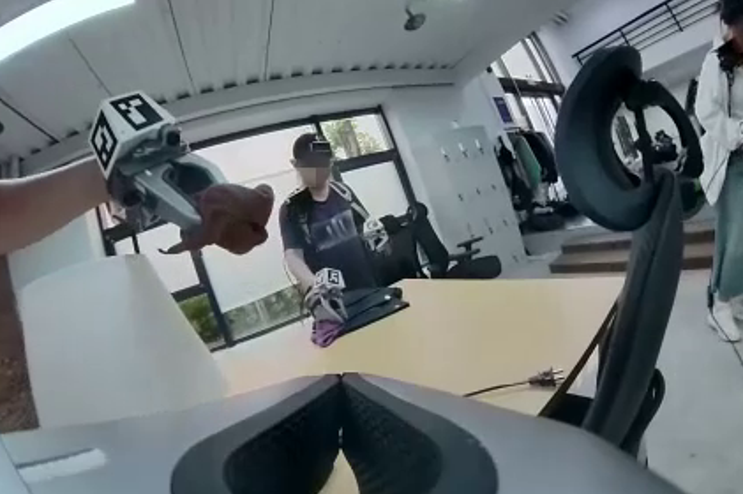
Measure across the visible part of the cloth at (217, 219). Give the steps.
Actual size ≈ 6.2 cm
Opposite edges: (217, 245), (219, 185)
Size in pixels = √((219 − 217)² + (245 − 185)²) = 60 px
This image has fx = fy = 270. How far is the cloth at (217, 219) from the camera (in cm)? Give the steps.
Depth = focal length × actual size ÷ size in pixels = 270 × 6.2 ÷ 60 = 27.9 cm
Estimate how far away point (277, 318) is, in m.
2.81
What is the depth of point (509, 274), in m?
2.77
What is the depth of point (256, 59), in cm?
218.8
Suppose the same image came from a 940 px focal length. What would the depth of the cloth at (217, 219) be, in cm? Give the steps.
Depth = focal length × actual size ÷ size in pixels = 940 × 6.2 ÷ 60 = 97.1 cm
